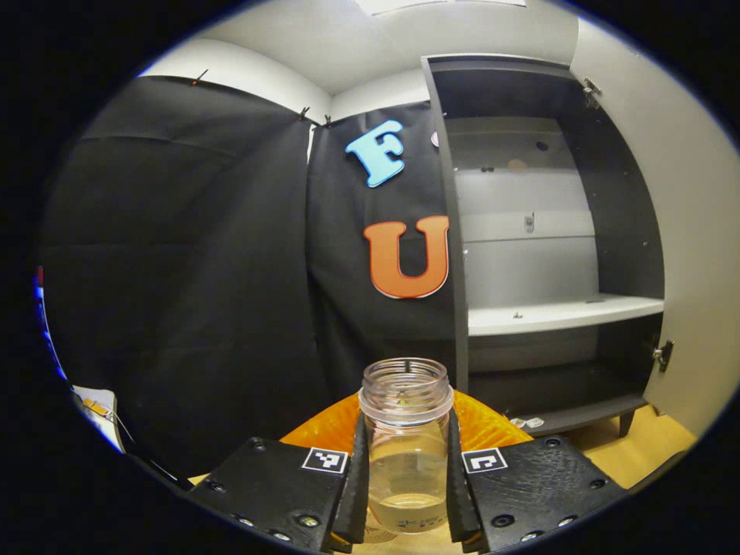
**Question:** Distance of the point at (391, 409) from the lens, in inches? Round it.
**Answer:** 4

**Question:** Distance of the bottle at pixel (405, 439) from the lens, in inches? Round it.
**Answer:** 3

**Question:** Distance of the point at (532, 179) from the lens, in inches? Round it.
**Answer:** 18

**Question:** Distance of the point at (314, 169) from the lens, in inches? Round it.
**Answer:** 39

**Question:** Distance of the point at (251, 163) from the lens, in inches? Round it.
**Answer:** 30

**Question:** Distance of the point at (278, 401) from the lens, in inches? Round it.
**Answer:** 31

